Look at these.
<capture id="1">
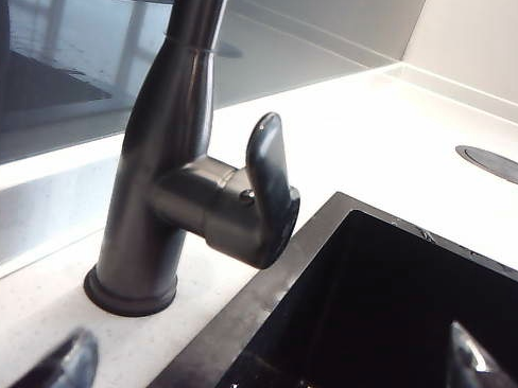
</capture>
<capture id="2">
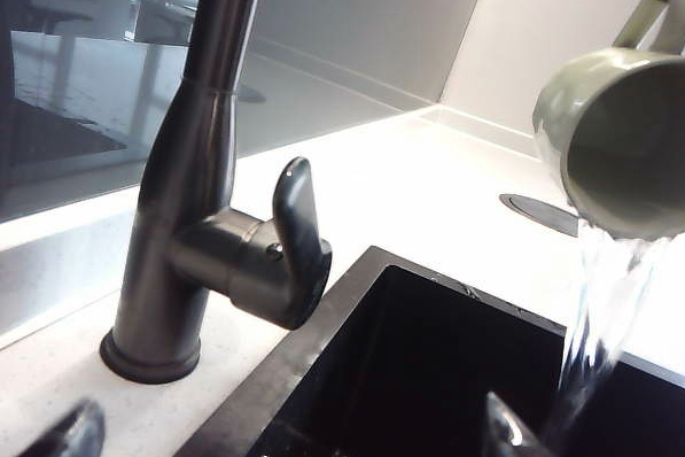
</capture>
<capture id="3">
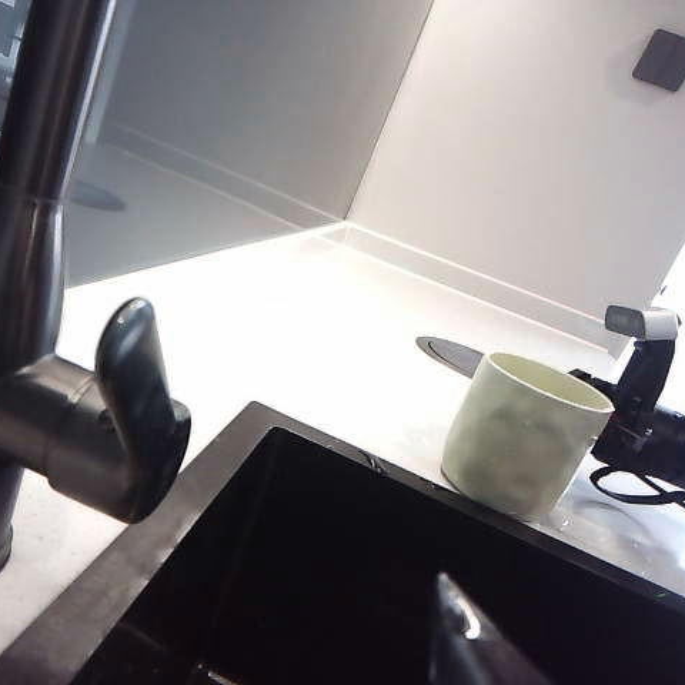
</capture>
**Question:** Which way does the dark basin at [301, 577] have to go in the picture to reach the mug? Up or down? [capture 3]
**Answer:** up

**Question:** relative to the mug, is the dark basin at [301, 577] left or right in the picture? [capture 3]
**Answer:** left

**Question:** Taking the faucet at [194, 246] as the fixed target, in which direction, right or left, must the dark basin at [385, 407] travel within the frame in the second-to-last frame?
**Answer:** left

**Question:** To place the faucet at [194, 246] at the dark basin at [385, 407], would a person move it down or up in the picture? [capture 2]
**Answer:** down

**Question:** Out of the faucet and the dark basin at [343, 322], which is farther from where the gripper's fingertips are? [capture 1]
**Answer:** dark basin

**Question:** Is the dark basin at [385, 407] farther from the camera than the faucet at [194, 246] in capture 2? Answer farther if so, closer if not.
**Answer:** farther

